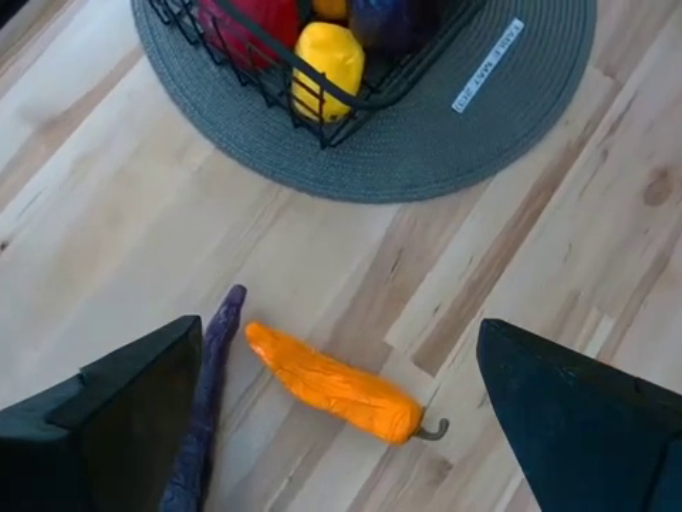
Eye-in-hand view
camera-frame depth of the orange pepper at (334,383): 28.8 centimeters from the camera.
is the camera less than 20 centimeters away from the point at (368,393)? Nope.
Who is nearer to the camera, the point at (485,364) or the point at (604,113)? The point at (485,364), I think.
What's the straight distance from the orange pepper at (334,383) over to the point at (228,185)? Straight line: 15.5 centimeters.
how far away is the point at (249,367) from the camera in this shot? It's 30.5 centimeters away.
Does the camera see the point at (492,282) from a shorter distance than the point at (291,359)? Nope.
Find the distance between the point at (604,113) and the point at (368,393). Just about 28.3 centimeters.
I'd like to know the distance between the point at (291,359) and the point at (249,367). Approximately 3.6 centimeters.
